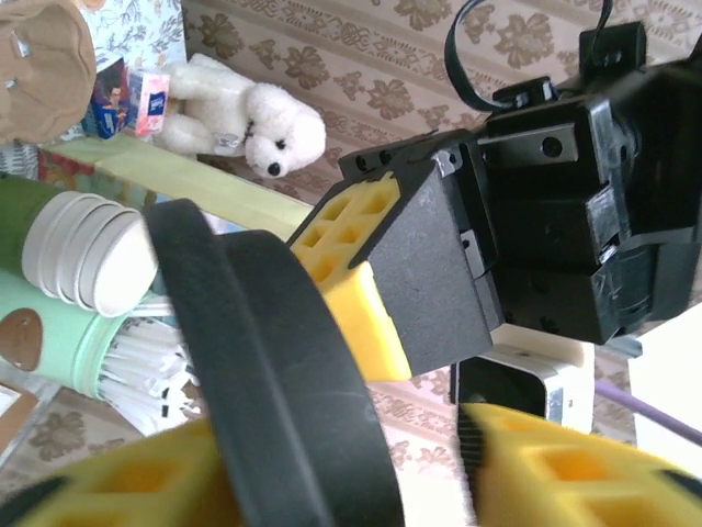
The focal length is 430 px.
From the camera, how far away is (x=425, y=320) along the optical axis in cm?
11.4

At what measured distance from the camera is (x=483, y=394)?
17.5cm

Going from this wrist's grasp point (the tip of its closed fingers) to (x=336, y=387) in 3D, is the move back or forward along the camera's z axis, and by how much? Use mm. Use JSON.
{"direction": "back", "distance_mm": 31}

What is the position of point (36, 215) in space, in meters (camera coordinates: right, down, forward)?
(-0.232, -0.035, 0.309)

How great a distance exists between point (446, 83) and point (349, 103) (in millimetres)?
153

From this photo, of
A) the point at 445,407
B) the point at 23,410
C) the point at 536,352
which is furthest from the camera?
the point at 445,407

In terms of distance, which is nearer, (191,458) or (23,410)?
(191,458)

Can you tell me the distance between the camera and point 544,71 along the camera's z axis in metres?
0.547

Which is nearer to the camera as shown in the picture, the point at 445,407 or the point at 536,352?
the point at 536,352

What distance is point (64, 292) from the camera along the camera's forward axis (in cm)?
31.8

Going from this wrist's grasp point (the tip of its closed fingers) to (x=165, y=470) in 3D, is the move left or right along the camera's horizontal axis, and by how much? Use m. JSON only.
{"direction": "left", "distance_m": 0.032}

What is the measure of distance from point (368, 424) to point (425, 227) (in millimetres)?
62

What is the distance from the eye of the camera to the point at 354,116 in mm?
678

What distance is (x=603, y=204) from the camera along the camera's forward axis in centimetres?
11.6

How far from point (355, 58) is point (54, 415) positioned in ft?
2.191

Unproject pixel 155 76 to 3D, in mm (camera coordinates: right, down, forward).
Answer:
(-234, -219, 499)

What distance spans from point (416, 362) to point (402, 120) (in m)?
0.601

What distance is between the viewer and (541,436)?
74mm

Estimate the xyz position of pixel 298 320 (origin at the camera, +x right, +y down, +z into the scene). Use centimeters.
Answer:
(-0.9, 0.9, 6.7)

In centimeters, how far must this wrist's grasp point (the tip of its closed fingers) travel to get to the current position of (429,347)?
3.3

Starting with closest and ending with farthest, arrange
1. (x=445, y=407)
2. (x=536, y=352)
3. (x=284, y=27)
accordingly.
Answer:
(x=536, y=352) → (x=284, y=27) → (x=445, y=407)

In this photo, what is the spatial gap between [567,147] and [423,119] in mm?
567

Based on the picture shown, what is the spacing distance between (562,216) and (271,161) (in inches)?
20.65

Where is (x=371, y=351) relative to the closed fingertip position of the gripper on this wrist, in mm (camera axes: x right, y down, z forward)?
(3, -13, 15)

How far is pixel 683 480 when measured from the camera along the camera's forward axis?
60 millimetres

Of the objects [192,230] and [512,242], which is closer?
[192,230]

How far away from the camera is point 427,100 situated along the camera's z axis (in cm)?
62.3
